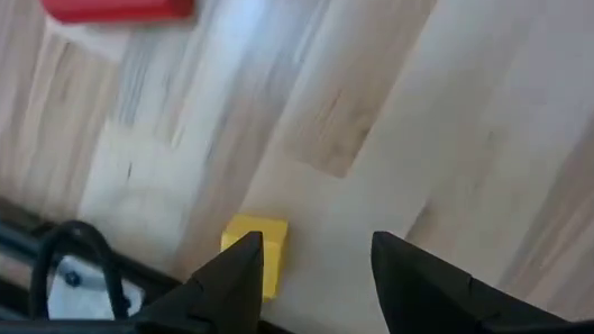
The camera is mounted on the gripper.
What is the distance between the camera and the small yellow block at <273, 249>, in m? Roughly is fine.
roughly 0.18 metres
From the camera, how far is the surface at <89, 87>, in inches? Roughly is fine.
roughly 8 inches
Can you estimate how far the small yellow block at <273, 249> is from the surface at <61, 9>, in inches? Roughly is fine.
roughly 6 inches
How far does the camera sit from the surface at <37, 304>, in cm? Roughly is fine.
roughly 20 centimetres
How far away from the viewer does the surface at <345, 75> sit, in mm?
roughly 186 millimetres
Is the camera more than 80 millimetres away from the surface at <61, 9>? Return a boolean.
true
